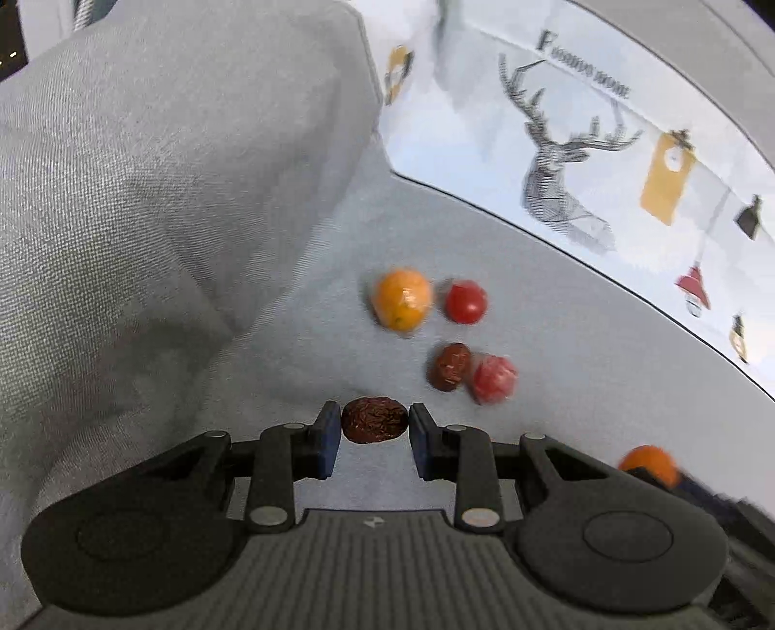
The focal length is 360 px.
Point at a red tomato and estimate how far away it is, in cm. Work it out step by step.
Location: (465, 302)
Opposite edges: (462, 323), (470, 281)
Size in the image = √((470 - 462)² + (323 - 281)²) = 43 px
Real size ≈ 3.0 cm
Distance from the camera = focal length · real size / size in the image = 360 · 3.0 / 43 = 25.1 cm
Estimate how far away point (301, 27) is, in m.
0.153
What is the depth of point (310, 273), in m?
0.250
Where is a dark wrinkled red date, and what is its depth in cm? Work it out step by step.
Location: (374, 419)
Opposite edges: (374, 397), (374, 443)
Size in the image = 443 - 397 = 46 px
Real size ≈ 1.9 cm
Distance from the camera = focal length · real size / size in the image = 360 · 1.9 / 46 = 14.9 cm
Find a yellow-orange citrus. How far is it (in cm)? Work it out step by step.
Location: (403, 298)
Opposite edges: (389, 329), (414, 270)
Size in the image = √((414 - 389)² + (329 - 270)²) = 64 px
Real size ≈ 4.1 cm
Distance from the camera = focal length · real size / size in the image = 360 · 4.1 / 64 = 23.1 cm
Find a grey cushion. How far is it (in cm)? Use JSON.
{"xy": [160, 194], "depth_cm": 10.5}
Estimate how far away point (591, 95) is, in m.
0.298
